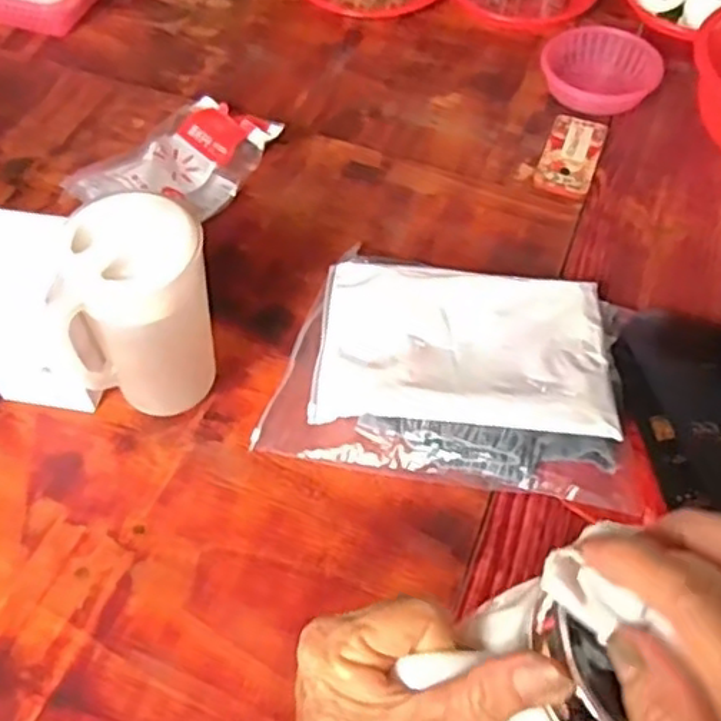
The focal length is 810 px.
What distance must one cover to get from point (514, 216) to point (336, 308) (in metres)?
0.292

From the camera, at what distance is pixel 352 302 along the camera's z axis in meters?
0.935

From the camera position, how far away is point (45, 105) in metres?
1.156

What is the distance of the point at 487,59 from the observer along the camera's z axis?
125.5 cm

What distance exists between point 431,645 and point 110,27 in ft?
4.217

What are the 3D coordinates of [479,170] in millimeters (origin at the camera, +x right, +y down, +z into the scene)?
(165, -263, 1113)

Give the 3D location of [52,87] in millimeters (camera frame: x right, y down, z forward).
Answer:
(-465, -411, 1174)

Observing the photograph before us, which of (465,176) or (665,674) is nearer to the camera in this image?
(665,674)

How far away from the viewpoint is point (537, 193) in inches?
42.64

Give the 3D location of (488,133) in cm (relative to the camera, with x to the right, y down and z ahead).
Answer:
(18.4, -32.7, 115.5)

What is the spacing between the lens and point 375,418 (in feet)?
2.774

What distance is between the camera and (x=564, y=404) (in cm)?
81.3

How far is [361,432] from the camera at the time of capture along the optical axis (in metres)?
0.841

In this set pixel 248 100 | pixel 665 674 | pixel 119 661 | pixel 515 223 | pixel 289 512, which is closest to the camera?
pixel 665 674

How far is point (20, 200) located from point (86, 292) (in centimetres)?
44.2

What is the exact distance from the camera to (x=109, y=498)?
820 mm

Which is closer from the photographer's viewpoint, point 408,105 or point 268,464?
point 268,464

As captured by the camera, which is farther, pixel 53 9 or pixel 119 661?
pixel 53 9

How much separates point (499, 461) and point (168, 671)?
0.368 m

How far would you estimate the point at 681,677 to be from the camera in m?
0.247

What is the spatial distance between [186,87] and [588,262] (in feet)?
2.156

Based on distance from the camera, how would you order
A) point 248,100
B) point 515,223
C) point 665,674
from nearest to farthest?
point 665,674
point 515,223
point 248,100

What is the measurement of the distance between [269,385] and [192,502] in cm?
15.5
